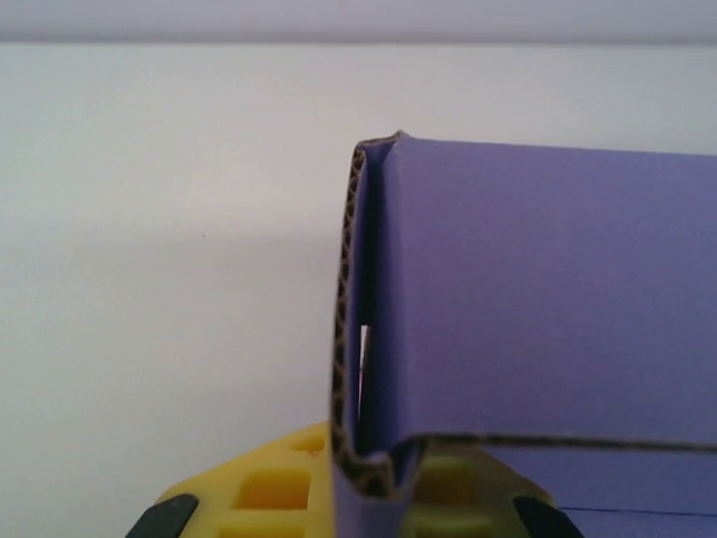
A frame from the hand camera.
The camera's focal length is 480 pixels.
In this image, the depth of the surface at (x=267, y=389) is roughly 0.202 m.
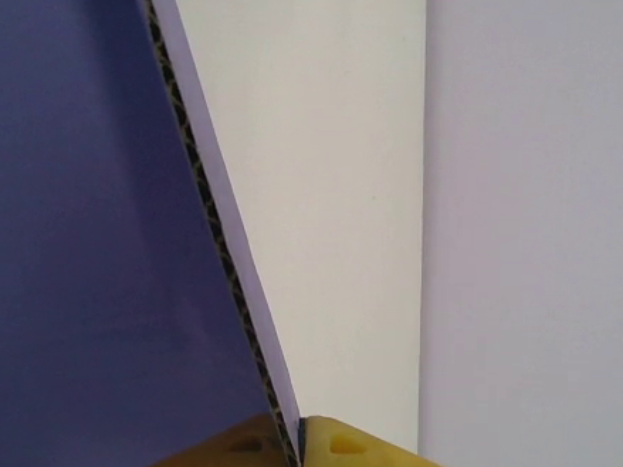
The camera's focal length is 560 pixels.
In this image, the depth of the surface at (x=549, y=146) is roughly 0.454 m.
